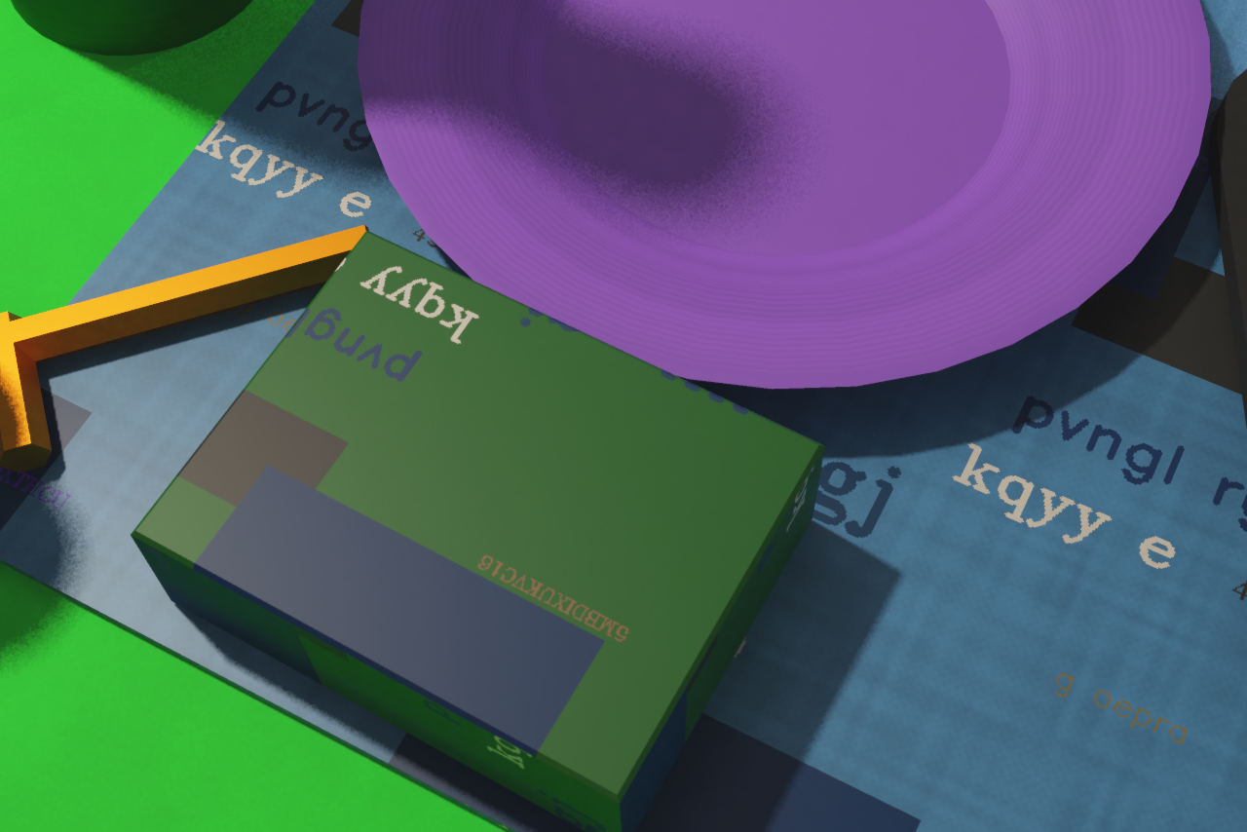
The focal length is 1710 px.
Euclidean distance the spot at pixel <848, 106> to the hex key at <139, 320> = 143 mm.
the box at <487, 530> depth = 268 mm.
measured depth of the spot at pixel <30, 465> = 306 mm.
